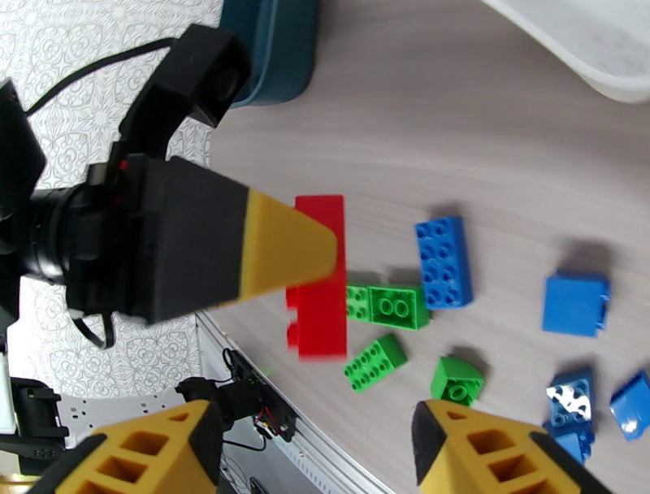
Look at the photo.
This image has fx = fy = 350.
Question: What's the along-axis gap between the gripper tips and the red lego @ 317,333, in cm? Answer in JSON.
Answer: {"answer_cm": 4.3}

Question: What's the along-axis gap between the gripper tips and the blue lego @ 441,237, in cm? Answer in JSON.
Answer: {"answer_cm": 15.0}

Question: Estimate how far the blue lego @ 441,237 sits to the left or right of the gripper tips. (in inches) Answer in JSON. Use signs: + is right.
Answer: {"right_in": 3.2}

